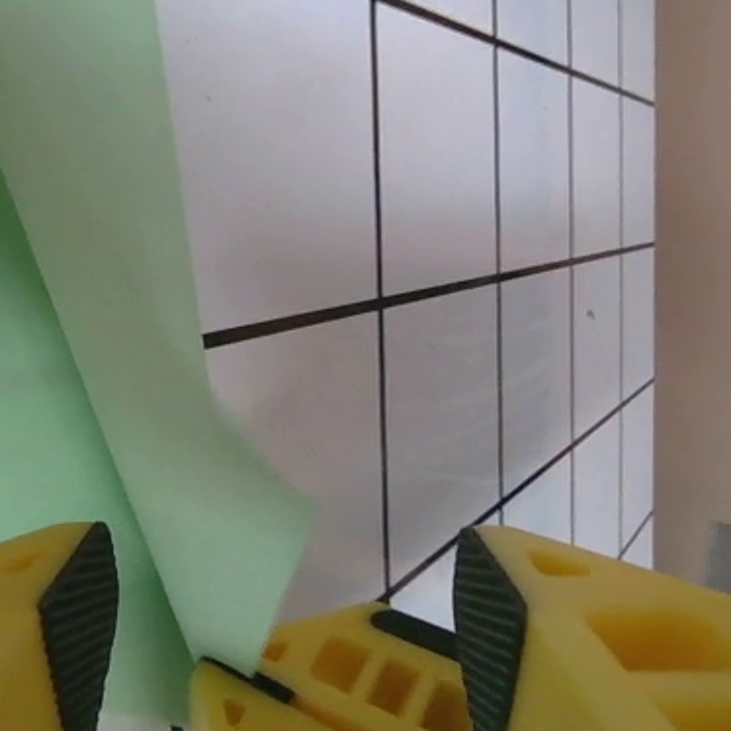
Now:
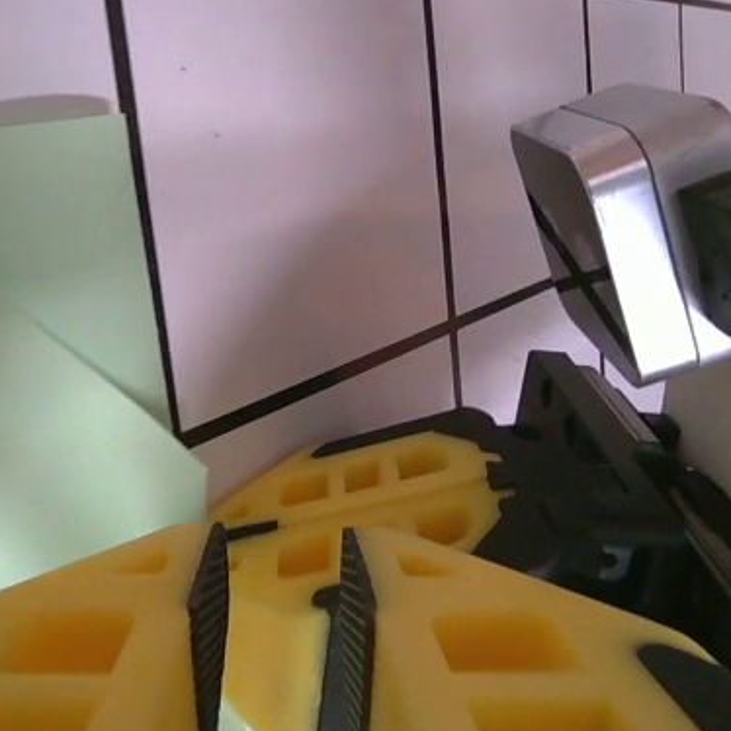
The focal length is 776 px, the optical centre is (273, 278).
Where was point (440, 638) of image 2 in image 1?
on the gripper
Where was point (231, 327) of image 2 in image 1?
[210, 262]
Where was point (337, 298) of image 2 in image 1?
[293, 257]
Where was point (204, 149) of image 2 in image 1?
[199, 108]
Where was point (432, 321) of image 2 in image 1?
[367, 297]
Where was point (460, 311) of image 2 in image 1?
[390, 294]
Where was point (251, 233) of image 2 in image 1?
[230, 186]
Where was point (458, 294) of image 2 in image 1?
[389, 278]
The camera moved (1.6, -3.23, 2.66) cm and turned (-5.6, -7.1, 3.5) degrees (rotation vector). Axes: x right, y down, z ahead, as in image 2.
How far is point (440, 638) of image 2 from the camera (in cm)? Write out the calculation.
Same point in image 1: it moves with the camera, so can't triangulate
Depth by eye ~ 6.7 cm
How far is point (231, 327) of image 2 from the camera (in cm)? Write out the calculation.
Same point in image 1: (210, 262)
Lens distortion: small
With the camera's turn undone = (210, 262) rotated by (5.6, 7.1, -3.5) degrees = (303, 187)
Shift in y = 187 - 327 = -140 px
Pixels from centre = 187 - 278 = -91 px
Depth = (focal length * move down - pixels from centre * move ahead) / shift = (776 * (-3.23) - (-91) * 2.66) / (-140) = (-2506.48 - (-242.06)) / (-140) = -2264.42 / (-140) = 16.2 cm
